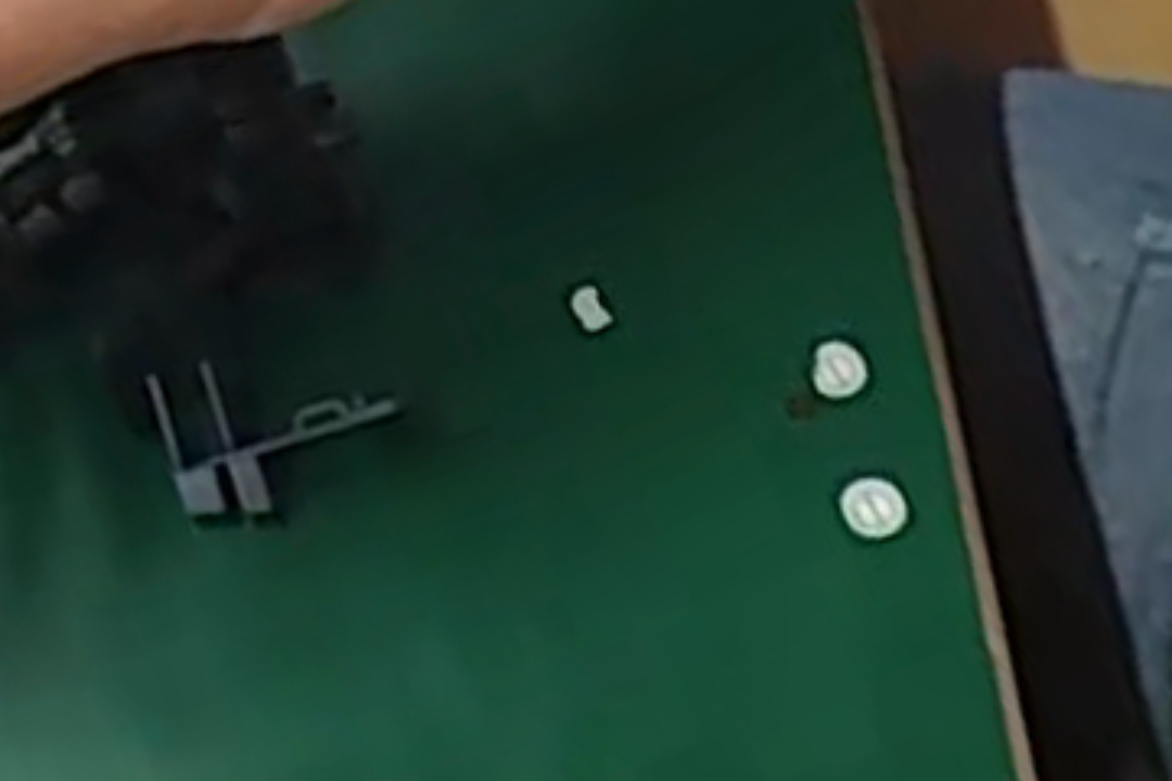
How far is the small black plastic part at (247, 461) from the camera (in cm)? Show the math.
Endpoints: (149, 412), (402, 412)
Physical size: about 4.2 cm
Size in the image = 402 - 149 = 253 px
Focal length: about 2300 px
Distance = focal length * physical size / size in the image = 2300 * 4.2 / 253 = 38.2 cm
